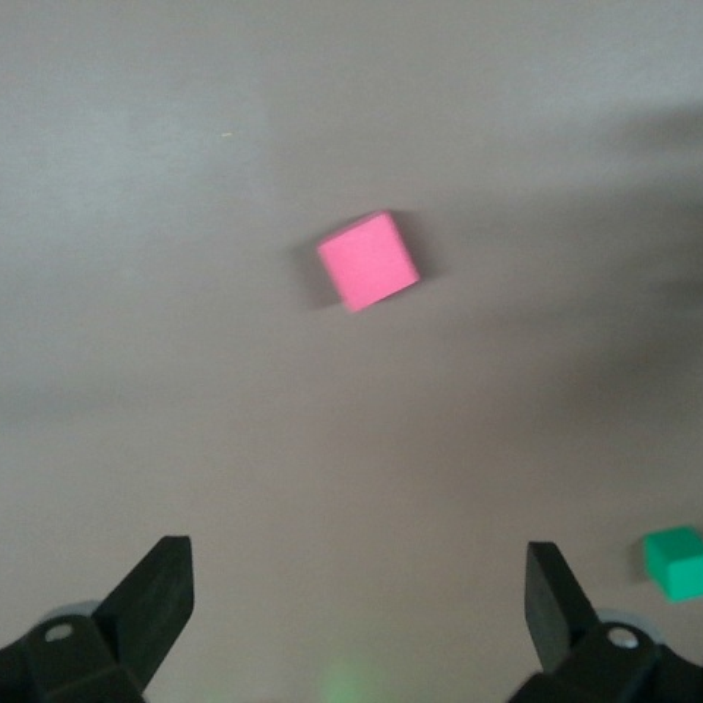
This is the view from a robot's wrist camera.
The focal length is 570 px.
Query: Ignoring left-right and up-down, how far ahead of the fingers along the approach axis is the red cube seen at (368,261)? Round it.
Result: Roughly 0.29 meters
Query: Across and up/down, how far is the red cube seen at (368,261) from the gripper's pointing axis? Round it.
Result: Left by 0.01 meters and up by 0.11 meters
